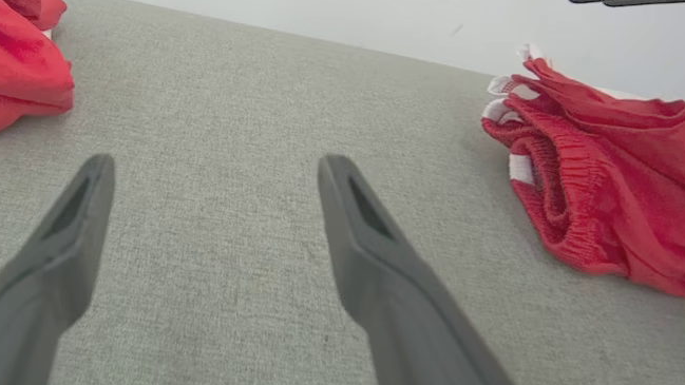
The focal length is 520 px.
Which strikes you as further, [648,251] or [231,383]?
[648,251]

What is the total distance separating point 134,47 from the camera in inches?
13.03

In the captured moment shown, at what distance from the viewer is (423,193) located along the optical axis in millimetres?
301

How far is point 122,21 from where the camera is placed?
362 mm

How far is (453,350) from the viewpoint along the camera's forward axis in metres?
0.070

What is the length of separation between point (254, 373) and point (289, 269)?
1.94 inches

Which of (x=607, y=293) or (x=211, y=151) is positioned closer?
(x=211, y=151)

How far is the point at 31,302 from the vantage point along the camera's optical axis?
2.56 inches

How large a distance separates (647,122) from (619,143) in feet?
0.052

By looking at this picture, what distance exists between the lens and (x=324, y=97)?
13.78 inches

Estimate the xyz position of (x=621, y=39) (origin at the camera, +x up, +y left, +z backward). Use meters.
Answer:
(0.186, -0.327, -0.684)

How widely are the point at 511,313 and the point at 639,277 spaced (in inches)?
2.97

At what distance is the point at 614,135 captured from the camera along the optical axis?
0.964 ft

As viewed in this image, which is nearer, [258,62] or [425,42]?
[258,62]

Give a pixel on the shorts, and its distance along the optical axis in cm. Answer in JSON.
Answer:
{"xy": [665, 195], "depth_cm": 29.3}

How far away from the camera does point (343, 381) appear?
21.0 centimetres

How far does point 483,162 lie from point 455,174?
3.0cm

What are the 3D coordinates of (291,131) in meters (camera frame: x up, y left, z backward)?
(0.036, 0.029, -0.306)
